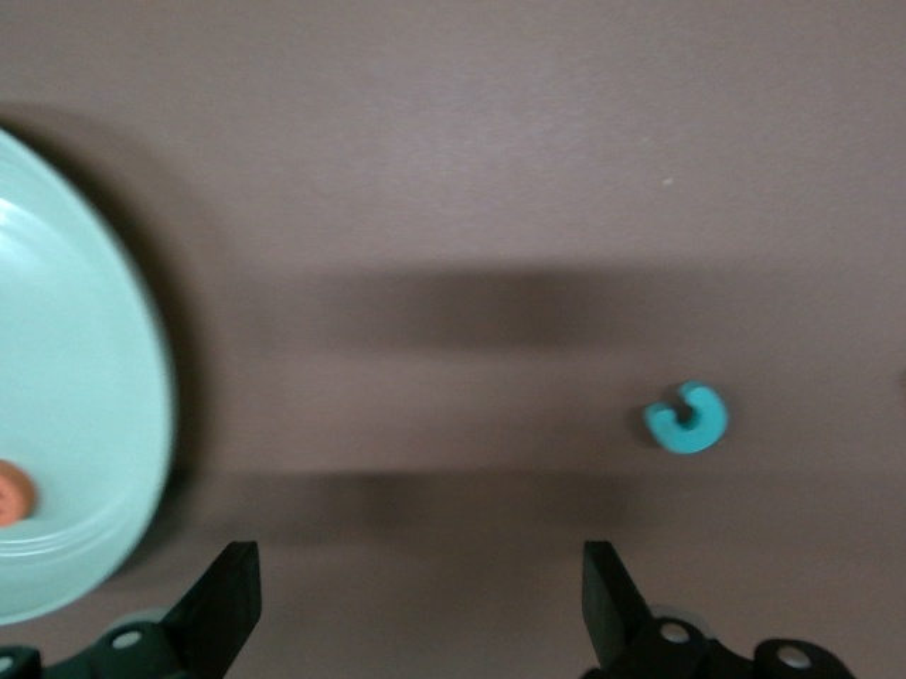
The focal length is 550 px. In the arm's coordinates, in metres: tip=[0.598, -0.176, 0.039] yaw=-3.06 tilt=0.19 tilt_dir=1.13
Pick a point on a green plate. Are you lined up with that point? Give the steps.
Green plate: at (71, 395)
Where the gripper would land: (441, 479)
Error right in the picture ≈ -0.142 m
Error up in the picture ≈ 0.034 m
Picture right, in the arm's axes = (cos(yaw), sin(yaw)) = (cos(-3.06), sin(-3.06)) = (-0.997, -0.082)
Picture up, in the arm's axes = (-sin(yaw), cos(yaw)) = (0.082, -0.997)
Move = error right × picture right + error up × picture up = -0.142 × (-0.997, -0.082) + 0.034 × (0.082, -0.997) = (0.144, -0.022) m
Target = tip + move = (0.598, -0.176) + (0.144, -0.022) = (0.742, -0.198) m
Distance to move = √(0.144² + (-0.022)²) = 0.146 m
Lined up (within 0.02 m)? 0.146 ≥ 0.02, so no
